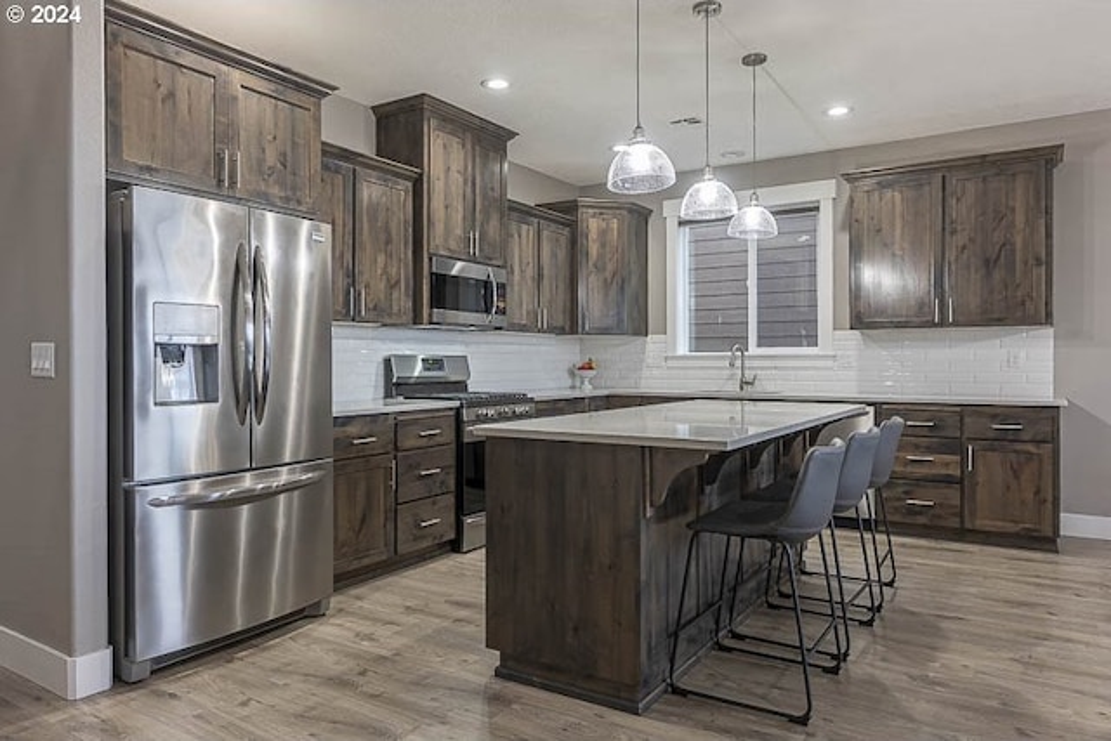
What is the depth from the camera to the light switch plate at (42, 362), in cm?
277.0
